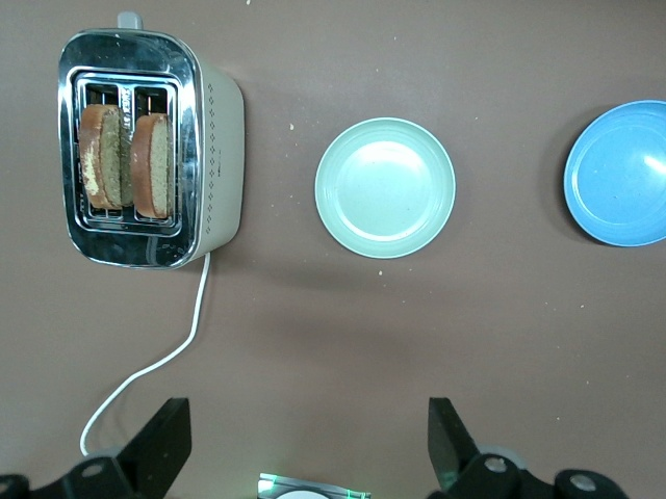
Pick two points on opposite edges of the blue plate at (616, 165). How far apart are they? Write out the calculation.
Physical size ≈ 18.9 cm
Edges: (615, 108), (615, 244)
Size in pixels = 244 - 108 = 136 px
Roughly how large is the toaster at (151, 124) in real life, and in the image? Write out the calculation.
Physical size ≈ 24.4 cm
Edges: (151, 31), (151, 267)
Size in pixels = 267 - 31 = 236 px
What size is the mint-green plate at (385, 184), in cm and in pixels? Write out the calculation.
Physical size ≈ 19.9 cm
Edges: (385, 117), (385, 258)
Size in pixels = 258 - 117 = 141 px
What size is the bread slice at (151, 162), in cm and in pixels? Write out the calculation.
Physical size ≈ 10.1 cm
Edges: (151, 114), (151, 217)
Size in pixels = 217 - 114 = 103 px
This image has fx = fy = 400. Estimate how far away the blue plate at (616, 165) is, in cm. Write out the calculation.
Distance = focal length × physical size / size in pixels = 400 × 18.9 / 136 = 55.6 cm
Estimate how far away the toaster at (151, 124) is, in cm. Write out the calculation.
Distance = focal length × physical size / size in pixels = 400 × 24.4 / 236 = 41.4 cm
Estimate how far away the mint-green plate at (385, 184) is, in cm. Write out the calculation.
Distance = focal length × physical size / size in pixels = 400 × 19.9 / 141 = 56.5 cm
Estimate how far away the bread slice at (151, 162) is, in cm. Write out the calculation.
Distance = focal length × physical size / size in pixels = 400 × 10.1 / 103 = 39.2 cm
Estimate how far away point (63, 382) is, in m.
0.687
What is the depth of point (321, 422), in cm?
67.6
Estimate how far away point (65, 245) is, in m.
0.639
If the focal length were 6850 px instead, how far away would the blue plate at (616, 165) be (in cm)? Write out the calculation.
Distance = focal length × physical size / size in pixels = 6850 × 18.9 / 136 = 951.9 cm
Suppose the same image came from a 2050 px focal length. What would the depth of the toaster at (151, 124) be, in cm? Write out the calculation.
Distance = focal length × physical size / size in pixels = 2050 × 24.4 / 236 = 211.9 cm
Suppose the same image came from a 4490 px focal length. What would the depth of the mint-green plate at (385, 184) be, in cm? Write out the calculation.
Distance = focal length × physical size / size in pixels = 4490 × 19.9 / 141 = 633.7 cm
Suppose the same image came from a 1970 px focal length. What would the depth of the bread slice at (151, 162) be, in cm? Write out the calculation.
Distance = focal length × physical size / size in pixels = 1970 × 10.1 / 103 = 193.2 cm
